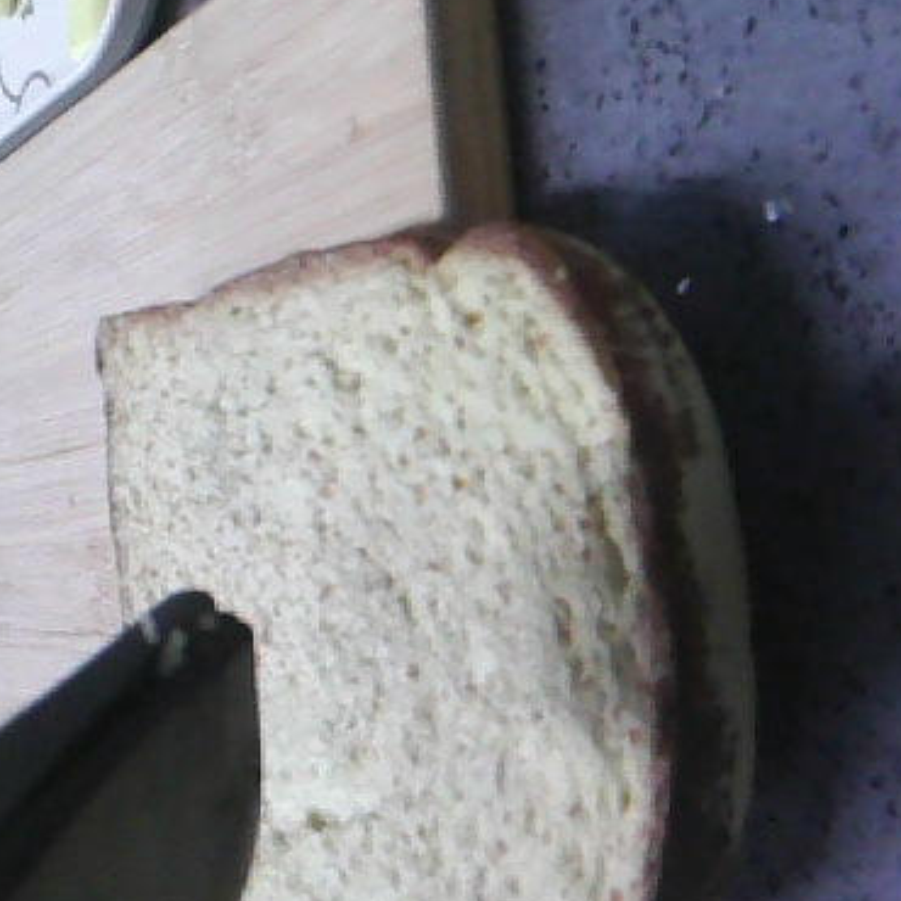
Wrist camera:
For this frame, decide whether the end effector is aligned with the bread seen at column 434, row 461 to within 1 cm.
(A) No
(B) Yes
(A)
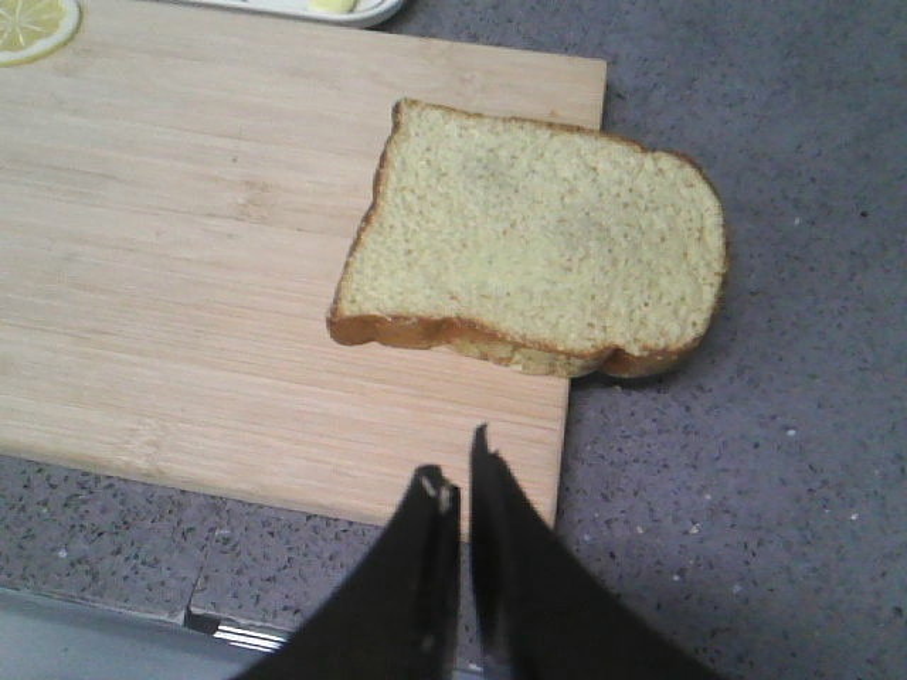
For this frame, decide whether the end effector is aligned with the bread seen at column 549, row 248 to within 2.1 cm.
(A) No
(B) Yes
(A)
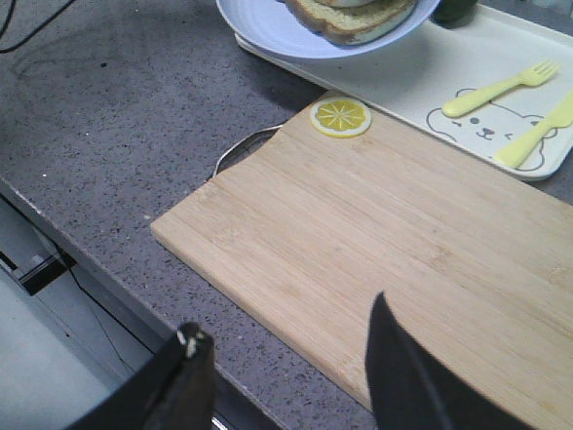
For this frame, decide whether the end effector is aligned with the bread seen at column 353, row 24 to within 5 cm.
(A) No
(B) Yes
(A)
